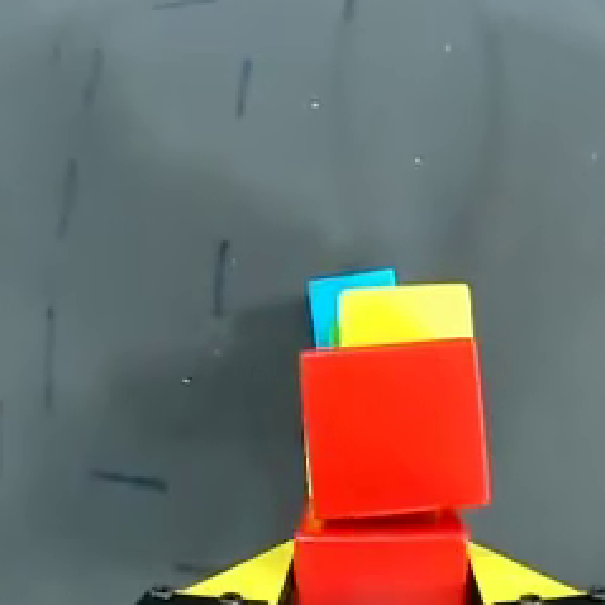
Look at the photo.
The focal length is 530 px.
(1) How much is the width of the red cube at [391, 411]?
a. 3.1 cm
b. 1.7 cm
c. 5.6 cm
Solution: a
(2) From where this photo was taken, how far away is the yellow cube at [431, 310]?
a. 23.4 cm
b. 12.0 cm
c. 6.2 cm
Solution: b
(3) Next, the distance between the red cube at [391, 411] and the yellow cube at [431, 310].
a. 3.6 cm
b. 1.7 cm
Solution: a
